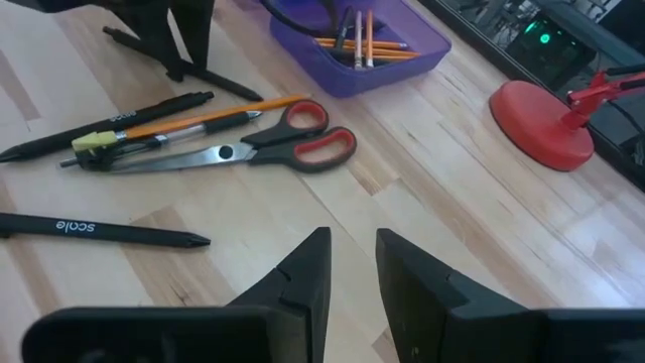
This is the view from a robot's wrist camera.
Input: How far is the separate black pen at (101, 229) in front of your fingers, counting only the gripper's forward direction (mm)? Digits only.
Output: 70
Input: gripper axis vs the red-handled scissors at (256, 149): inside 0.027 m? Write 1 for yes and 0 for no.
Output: 0
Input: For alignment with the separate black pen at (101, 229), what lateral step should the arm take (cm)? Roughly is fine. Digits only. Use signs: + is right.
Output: -14
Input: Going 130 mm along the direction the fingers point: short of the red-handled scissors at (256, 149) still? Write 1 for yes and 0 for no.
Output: 1
